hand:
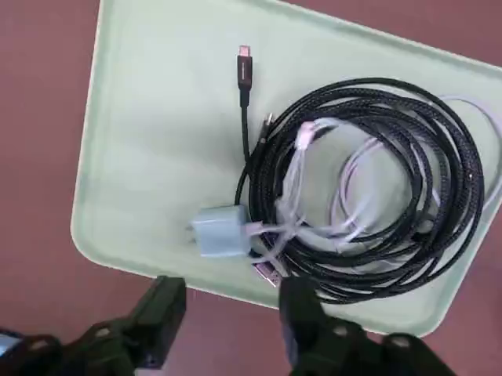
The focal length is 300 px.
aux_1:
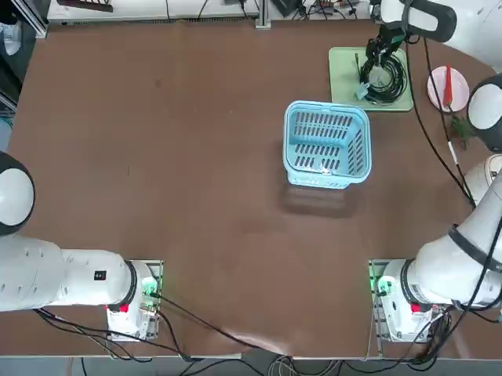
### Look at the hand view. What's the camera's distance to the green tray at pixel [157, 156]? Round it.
Somewhere near 28 cm.

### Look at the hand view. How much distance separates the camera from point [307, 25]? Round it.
It's about 25 cm away.

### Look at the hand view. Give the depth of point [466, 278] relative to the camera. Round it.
Roughly 30 cm.

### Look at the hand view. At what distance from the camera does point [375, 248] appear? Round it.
28 cm.

